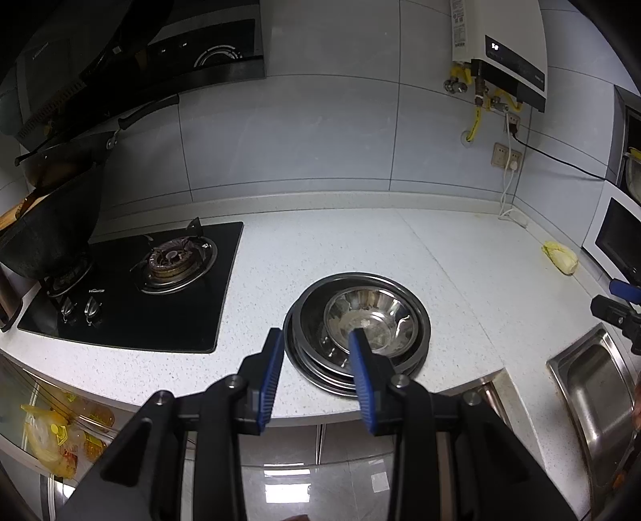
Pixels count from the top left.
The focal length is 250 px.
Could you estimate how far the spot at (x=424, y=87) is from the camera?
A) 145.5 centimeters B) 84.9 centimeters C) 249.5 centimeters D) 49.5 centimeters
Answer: D
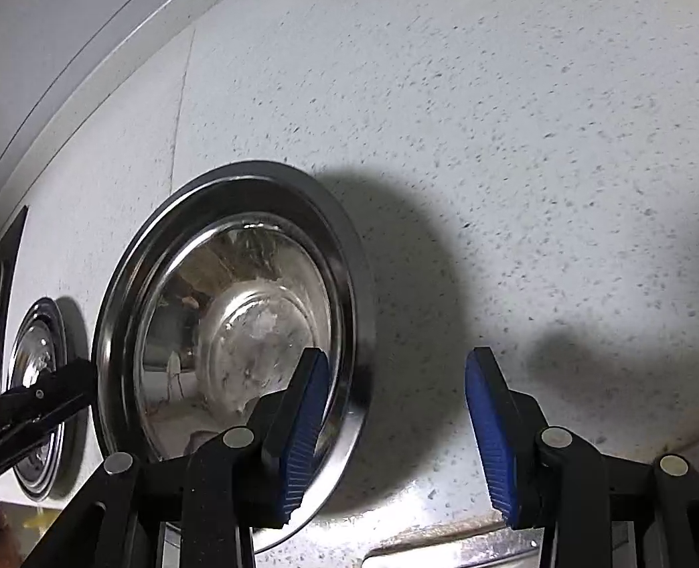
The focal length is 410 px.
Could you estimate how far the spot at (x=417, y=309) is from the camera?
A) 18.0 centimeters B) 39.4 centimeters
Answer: A
